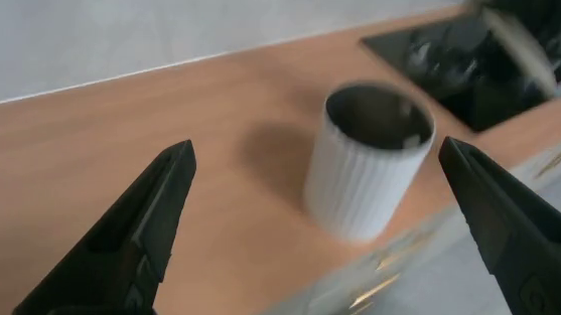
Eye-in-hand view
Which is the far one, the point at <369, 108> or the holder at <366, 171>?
The point at <369, 108>.
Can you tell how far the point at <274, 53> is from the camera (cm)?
Roughly 87.5 cm.
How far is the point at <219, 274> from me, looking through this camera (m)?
Roughly 0.466 m.
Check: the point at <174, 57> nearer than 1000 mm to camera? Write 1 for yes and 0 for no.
1
